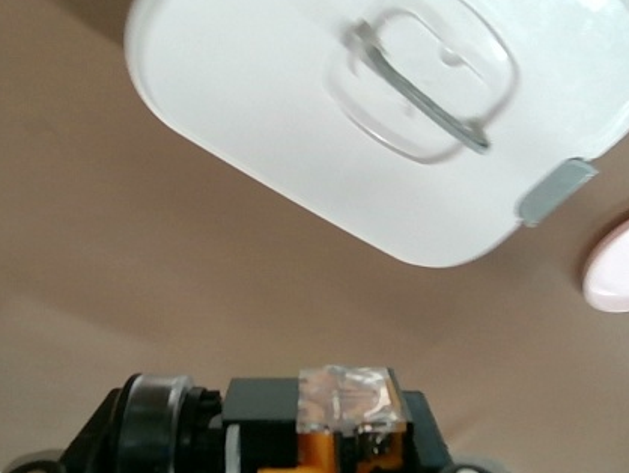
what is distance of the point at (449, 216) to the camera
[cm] 44.2 cm.
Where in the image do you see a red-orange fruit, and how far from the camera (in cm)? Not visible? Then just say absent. absent
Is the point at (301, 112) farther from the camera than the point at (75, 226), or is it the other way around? The point at (75, 226).
